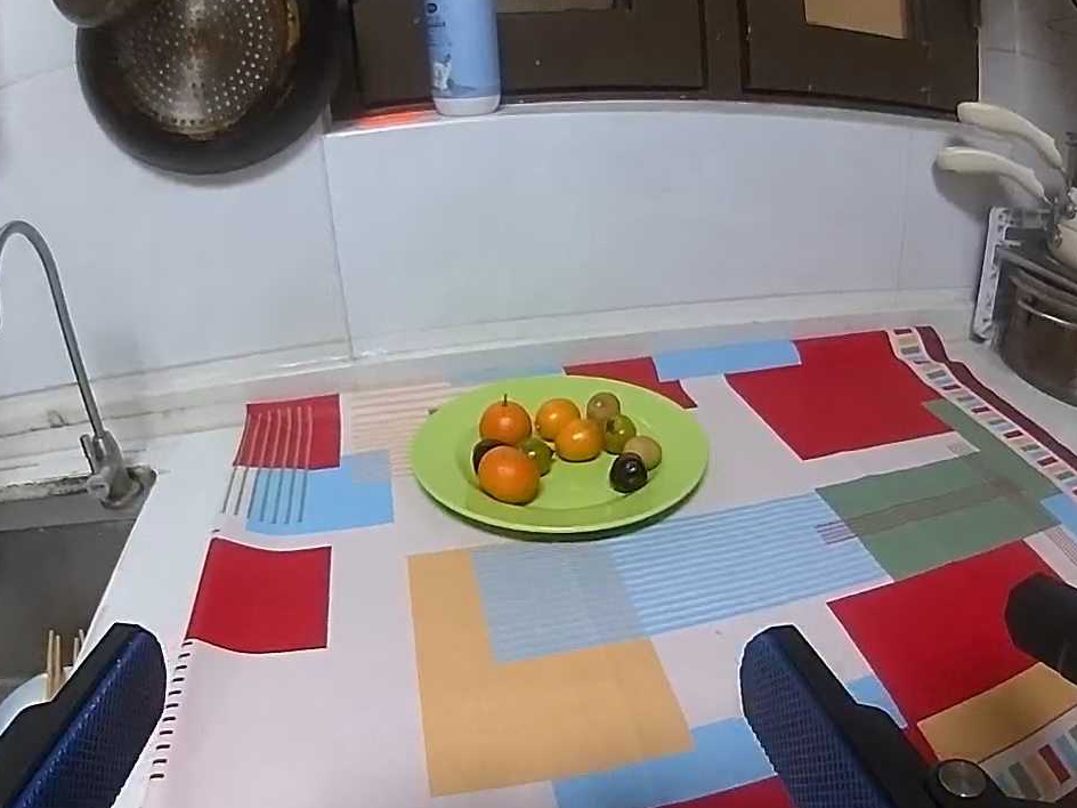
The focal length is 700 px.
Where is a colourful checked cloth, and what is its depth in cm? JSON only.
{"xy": [553, 719], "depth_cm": 31.9}
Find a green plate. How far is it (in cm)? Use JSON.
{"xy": [650, 497], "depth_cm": 44.8}
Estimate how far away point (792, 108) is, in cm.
58.0
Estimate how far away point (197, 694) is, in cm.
33.5
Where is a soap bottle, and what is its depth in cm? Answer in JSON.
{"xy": [462, 23], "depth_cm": 50.0}
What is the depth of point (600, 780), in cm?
28.4
